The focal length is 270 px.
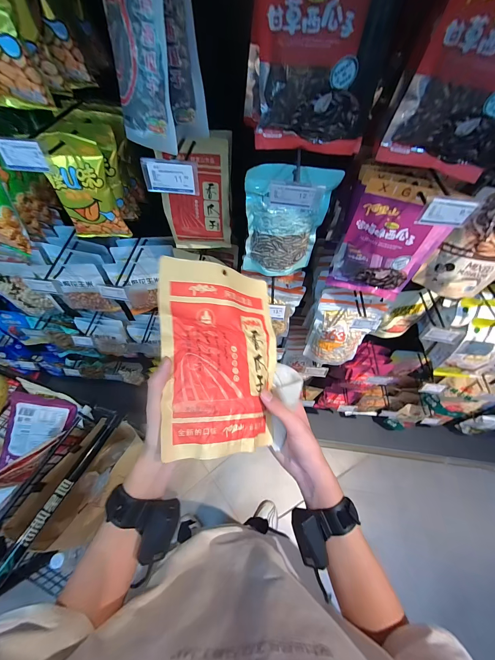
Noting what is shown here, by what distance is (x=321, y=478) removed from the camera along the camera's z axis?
0.37 meters

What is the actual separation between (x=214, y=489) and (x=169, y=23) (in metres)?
1.59

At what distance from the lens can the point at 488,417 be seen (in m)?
1.22

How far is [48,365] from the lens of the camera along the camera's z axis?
4.265 feet

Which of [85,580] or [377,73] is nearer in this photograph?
[85,580]

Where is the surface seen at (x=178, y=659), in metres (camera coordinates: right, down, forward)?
(-0.057, 0.272, 0.225)

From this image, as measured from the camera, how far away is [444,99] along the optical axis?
1.262 feet

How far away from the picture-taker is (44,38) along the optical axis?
391 millimetres

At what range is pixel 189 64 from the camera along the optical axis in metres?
0.37

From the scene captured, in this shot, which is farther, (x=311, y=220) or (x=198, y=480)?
(x=198, y=480)

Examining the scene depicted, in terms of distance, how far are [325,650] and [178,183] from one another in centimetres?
55.1

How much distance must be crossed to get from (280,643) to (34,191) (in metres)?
0.84

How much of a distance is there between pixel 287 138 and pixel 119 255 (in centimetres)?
55.9

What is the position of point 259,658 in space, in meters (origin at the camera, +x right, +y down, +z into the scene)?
(0.010, 0.268, 0.223)

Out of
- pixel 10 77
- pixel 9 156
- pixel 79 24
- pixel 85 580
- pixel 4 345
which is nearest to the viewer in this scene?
pixel 85 580

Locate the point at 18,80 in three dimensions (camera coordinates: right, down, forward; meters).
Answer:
(-0.299, -0.326, 0.357)

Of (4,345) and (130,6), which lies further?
(4,345)

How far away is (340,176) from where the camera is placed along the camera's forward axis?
1.623 feet

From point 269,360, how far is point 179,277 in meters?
0.18

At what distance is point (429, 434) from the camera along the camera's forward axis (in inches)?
58.22

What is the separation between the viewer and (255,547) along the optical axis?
39.4 centimetres

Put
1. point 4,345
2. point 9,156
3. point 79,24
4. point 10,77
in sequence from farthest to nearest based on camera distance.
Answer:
point 4,345 > point 79,24 > point 9,156 > point 10,77

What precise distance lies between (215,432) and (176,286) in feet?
0.65
